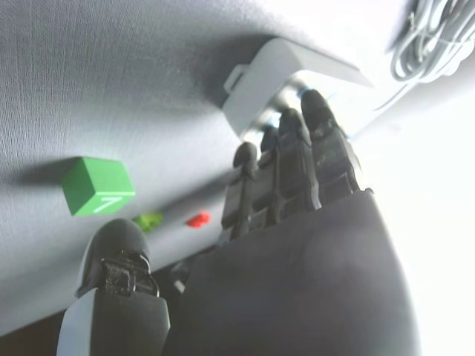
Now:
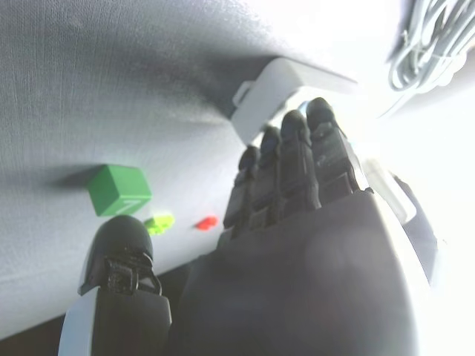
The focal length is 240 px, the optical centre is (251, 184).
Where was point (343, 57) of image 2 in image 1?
[345, 41]
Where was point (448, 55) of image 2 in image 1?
[457, 40]
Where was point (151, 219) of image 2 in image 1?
[138, 218]
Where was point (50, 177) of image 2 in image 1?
[14, 172]
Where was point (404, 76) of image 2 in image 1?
[408, 64]
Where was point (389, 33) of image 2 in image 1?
[394, 15]
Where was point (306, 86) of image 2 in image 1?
[307, 70]
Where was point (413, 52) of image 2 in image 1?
[418, 37]
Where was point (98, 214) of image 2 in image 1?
[72, 213]
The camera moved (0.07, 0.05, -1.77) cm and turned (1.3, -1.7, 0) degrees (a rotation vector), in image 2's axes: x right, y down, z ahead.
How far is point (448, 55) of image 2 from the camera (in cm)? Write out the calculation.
In image 1: (457, 40)
Lens distortion: too large to triangulate
Depth by eye ≈ 20.7 cm
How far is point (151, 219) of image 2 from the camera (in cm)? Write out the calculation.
In image 1: (138, 218)
Lens distortion: small
With the camera's turn undone = (138, 218) rotated by (-1.3, 1.7, 0) degrees = (146, 223)
Shift in x = 146 - 151 = -5 px, too small to triangulate
Depth by eye ≈ 30.2 cm
